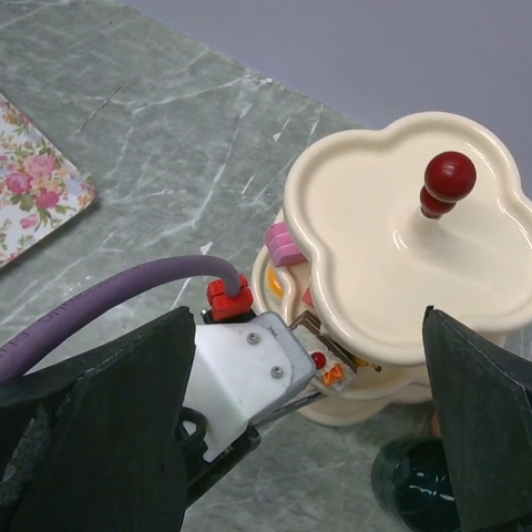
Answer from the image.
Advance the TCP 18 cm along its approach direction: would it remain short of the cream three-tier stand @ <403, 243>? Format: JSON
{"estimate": false}
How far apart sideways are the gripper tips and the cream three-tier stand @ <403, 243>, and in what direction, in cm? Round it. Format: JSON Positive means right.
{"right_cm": 6}
